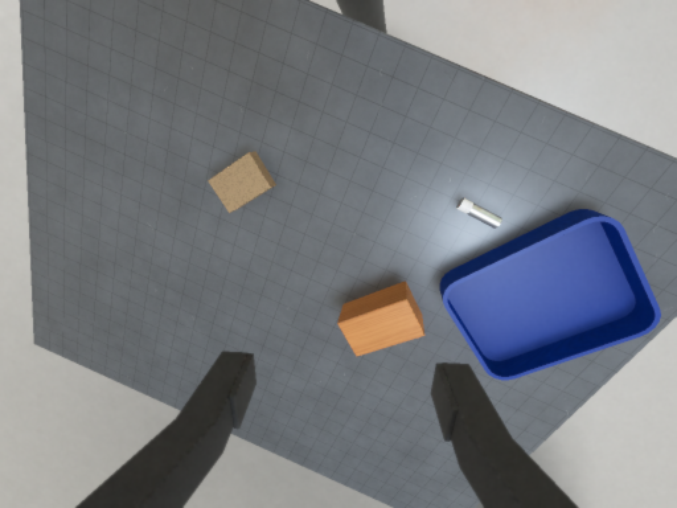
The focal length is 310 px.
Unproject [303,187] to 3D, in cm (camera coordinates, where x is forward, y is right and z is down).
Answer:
(38.7, -4.4, -8.4)

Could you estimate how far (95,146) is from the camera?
0.42m

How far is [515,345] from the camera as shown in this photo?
0.41 m

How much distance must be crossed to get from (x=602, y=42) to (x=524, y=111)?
83.6cm

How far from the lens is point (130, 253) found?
472mm

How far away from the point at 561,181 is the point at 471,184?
92 millimetres

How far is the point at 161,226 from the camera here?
1.460 feet

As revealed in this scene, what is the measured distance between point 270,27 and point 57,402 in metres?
2.50

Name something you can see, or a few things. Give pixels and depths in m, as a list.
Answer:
- battery (479,213): 0.348 m
- tray (552,295): 0.378 m
- box (242,181): 0.376 m
- block (381,319): 0.378 m

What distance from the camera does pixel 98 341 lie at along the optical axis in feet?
1.83

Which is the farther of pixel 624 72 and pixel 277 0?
pixel 624 72

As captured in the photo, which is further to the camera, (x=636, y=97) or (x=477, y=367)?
(x=636, y=97)

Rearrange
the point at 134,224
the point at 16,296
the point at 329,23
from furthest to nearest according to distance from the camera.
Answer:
the point at 16,296 → the point at 134,224 → the point at 329,23

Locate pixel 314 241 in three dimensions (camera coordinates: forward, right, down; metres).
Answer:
(0.411, -0.033, -0.017)

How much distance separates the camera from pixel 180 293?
483mm

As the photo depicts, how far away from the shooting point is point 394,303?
0.37 m

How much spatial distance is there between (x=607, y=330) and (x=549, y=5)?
903 mm

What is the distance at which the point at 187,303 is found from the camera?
488 mm
